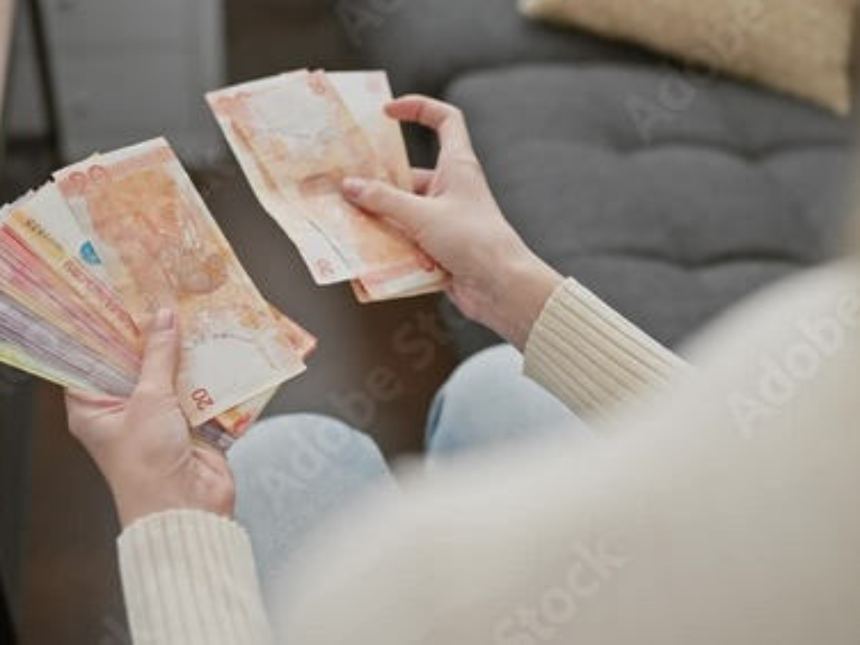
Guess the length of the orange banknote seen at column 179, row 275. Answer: 150 millimeters
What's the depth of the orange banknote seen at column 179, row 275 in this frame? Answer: 1002 millimeters
